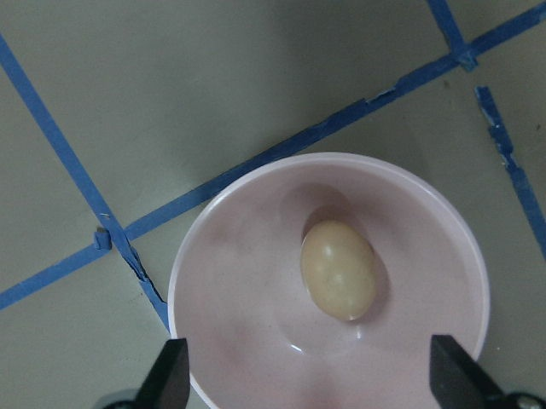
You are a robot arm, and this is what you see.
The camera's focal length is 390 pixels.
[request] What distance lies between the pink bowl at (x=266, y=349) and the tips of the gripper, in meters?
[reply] 0.083
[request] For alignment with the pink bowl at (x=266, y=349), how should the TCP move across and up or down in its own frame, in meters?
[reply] left 0.018, down 0.036
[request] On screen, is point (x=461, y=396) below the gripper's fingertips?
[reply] yes
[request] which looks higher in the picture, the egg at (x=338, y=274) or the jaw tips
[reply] the egg at (x=338, y=274)
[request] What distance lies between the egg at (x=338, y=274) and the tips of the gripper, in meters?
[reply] 0.060
